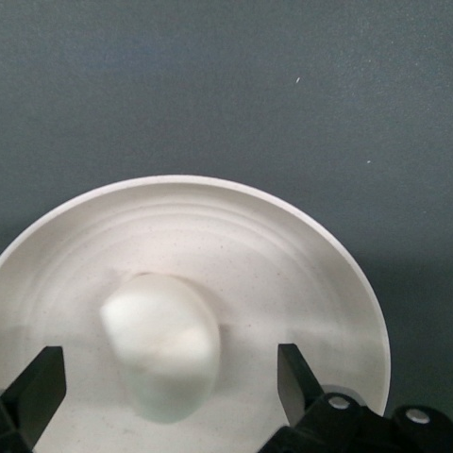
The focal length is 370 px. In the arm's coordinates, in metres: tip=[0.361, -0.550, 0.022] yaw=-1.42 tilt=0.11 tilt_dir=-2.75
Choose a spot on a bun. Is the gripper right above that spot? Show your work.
Bun: pixel (164, 343)
Going straight down, the gripper lands at: (173, 346)
Offset right in the image ≈ -0.005 m
Offset up in the image ≈ 0.002 m
Image right, in the arm's axes = (cos(yaw), sin(yaw)) = (cos(-1.42), sin(-1.42)) = (0.150, -0.989)
Image up, in the arm's axes = (-sin(yaw), cos(yaw)) = (0.989, 0.150)
Move = offset right * image right + offset up * image up = -0.005 * (0.150, -0.989) + 0.002 * (0.989, 0.150) = (0.001, 0.005) m
New position = tip + move = (0.361, -0.550) + (0.001, 0.005) = (0.362, -0.545) m
Distance to move = sqrt(0.001^2 + 0.005^2) = 0.005 m
Lined up (within 0.02 m)? 0.005 < 0.02, so yes
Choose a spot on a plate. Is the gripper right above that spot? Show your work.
Plate: pixel (175, 189)
Going straight down, the gripper lands at: (173, 346)
Offset right in the image ≈ 0.004 m
Offset up in the image ≈ 0.079 m
Image right, in the arm's axes = (cos(yaw), sin(yaw)) = (cos(-1.42), sin(-1.42)) = (0.150, -0.989)
Image up, in the arm's axes = (-sin(yaw), cos(yaw)) = (0.989, 0.150)
Move = offset right * image right + offset up * image up = 0.004 * (0.150, -0.989) + 0.079 * (0.989, 0.150) = (0.079, 0.008) m
New position = tip + move = (0.361, -0.550) + (0.079, 0.008) = (0.440, -0.542) m
Distance to move = sqrt(0.079^2 + 0.008^2) = 0.079 m
Lined up (within 0.02 m)? 0.079 >= 0.02, so no
